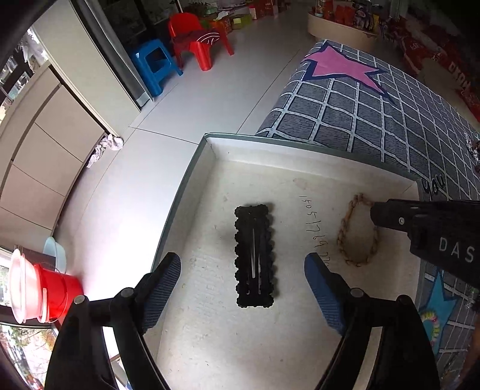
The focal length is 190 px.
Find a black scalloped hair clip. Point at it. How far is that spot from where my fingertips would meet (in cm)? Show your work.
Where the fingertips would meet: pixel (241, 253), depth ≈ 13.1 cm
Black scalloped hair clip: pixel (255, 257), depth ≈ 13.8 cm
Forward = object depth − fingertip depth = 13.8 − 13.1 = 0.7 cm
Right of the fingertips ≈ 1.0 cm
Down from the fingertips ≈ 0.5 cm
Distance = √(forward² + right² + down²) = √(0.7² + 1.0² + 0.5²) = 1.3 cm
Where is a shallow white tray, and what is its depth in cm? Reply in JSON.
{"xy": [210, 167], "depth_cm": 17.3}
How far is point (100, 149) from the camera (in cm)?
103.9
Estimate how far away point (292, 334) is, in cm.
11.6
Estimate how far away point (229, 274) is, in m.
0.143
